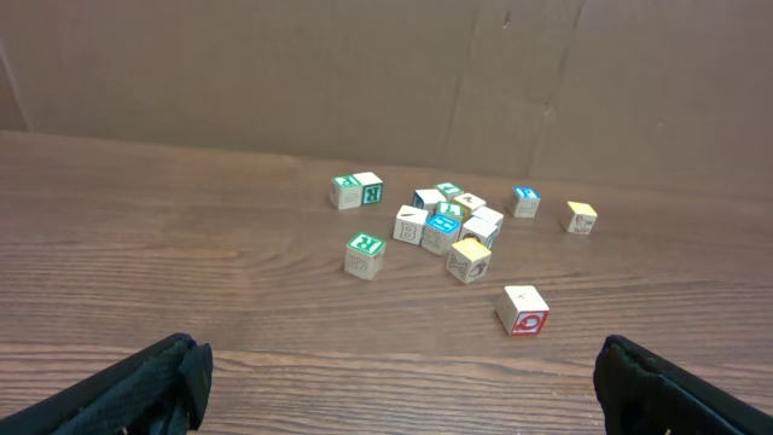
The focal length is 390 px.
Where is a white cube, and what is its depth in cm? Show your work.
Position in the image: (577, 216)
Edge pixels: (574, 232), (583, 203)
Size in the image = √((583 - 574)² + (232 - 203)²) = 30 px
True size ≈ 3.9 cm
Depth = focal length × true size / size in the image = 390 × 3.9 / 30 = 50.7 cm
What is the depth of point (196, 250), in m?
0.380
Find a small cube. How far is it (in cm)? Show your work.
Position in the image: (468, 260)
Edge pixels: (456, 277), (479, 243)
Size in the image = √((479 - 456)² + (277 - 243)²) = 41 px
True size ≈ 4.1 cm
Depth = focal length × true size / size in the image = 390 × 4.1 / 41 = 39.0 cm
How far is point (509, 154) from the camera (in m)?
0.635
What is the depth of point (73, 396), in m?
0.064
